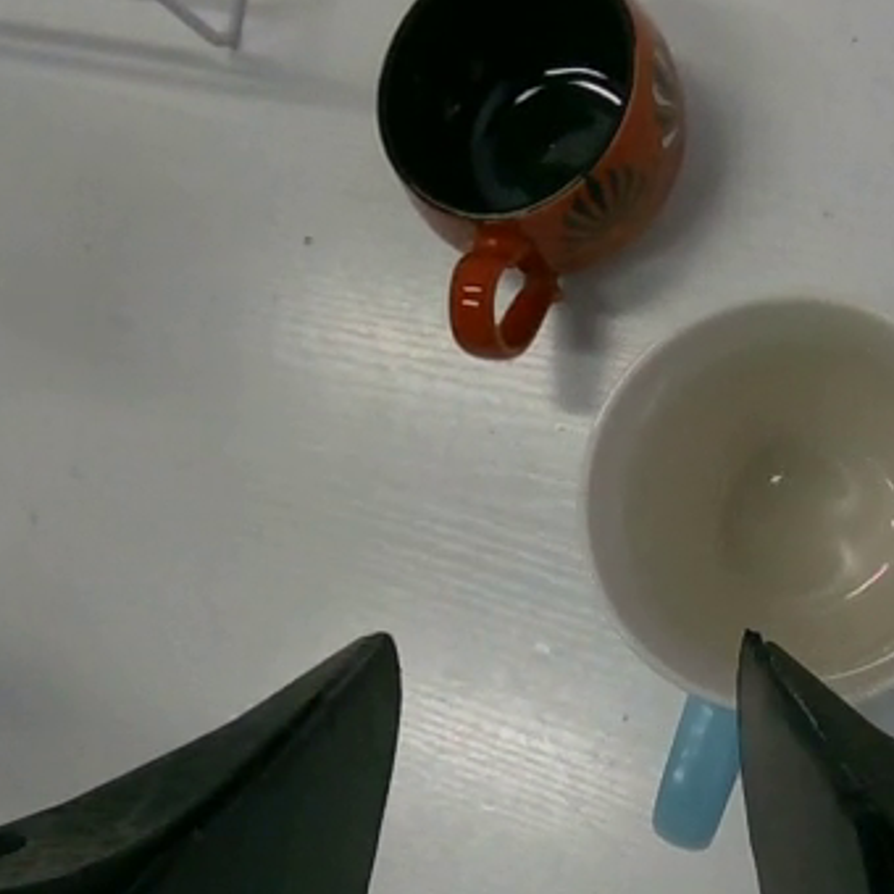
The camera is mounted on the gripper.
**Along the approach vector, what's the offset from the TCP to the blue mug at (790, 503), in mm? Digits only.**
111

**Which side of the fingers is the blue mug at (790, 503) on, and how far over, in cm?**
right: 6

